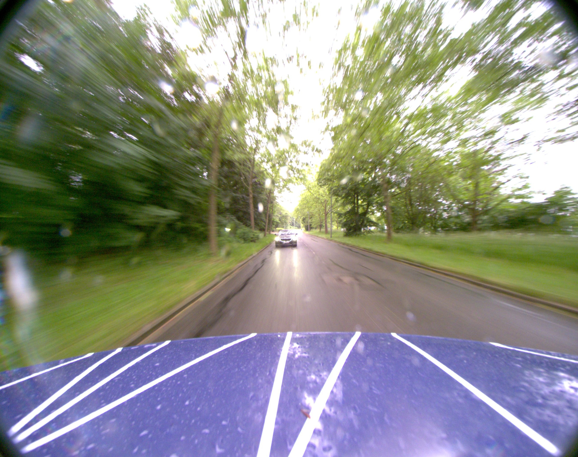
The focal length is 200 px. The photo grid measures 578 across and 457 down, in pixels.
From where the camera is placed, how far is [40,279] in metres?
4.87

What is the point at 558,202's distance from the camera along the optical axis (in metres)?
18.6

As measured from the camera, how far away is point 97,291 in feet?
15.7

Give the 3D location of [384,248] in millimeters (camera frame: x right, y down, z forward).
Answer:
(5967, 1122, 12885)

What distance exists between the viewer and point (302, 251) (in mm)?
14133

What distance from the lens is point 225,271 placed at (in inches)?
283

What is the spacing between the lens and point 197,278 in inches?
238

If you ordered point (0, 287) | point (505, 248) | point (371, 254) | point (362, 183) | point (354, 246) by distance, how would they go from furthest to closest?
point (362, 183) → point (354, 246) → point (371, 254) → point (505, 248) → point (0, 287)

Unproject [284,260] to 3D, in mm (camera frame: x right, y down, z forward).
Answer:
(-273, 1546, 10626)

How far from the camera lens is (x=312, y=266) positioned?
8845 millimetres

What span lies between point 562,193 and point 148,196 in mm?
33121

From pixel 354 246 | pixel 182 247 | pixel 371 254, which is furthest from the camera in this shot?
pixel 354 246

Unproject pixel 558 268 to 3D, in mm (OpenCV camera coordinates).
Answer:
(8222, 1163, 6231)

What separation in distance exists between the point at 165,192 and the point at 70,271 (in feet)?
12.3

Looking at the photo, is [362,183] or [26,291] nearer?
[26,291]

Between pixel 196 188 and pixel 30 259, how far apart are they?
4.89m

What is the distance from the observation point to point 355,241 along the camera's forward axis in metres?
18.6

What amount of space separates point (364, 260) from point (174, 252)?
9.89 m

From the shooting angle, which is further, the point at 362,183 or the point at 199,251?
the point at 362,183

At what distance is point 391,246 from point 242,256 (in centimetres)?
1013

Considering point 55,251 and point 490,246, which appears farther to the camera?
point 490,246

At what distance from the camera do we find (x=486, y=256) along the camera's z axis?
28.3 ft

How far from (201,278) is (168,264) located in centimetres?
285
